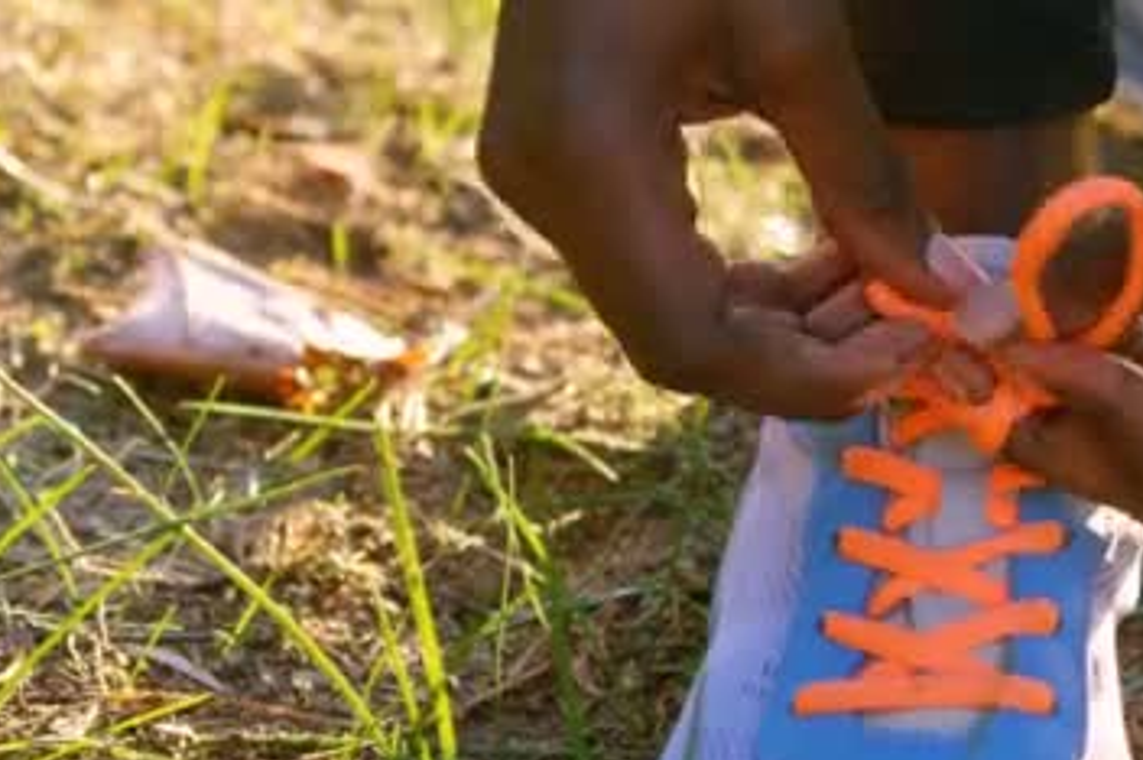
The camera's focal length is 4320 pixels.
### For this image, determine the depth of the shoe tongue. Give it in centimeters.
81.5

